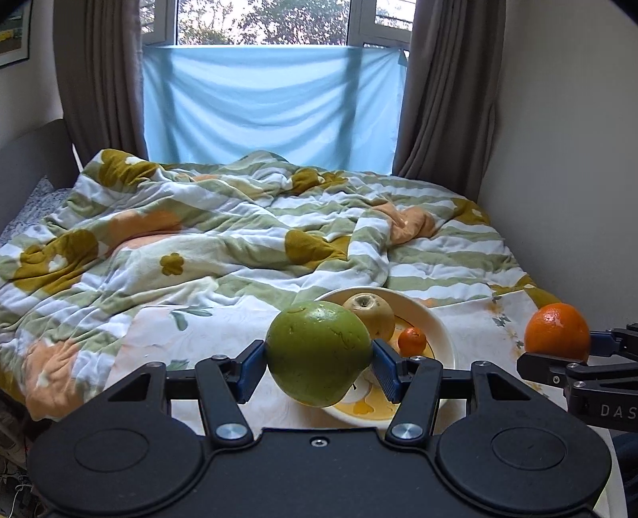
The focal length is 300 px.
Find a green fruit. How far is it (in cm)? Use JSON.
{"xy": [319, 353], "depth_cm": 11.8}
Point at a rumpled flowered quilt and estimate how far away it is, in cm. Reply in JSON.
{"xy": [238, 232], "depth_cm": 76.4}
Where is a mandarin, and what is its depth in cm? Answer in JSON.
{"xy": [412, 341], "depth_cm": 32.4}
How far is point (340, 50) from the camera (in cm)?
103.6
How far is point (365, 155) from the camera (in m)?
1.40
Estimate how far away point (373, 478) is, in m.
0.05
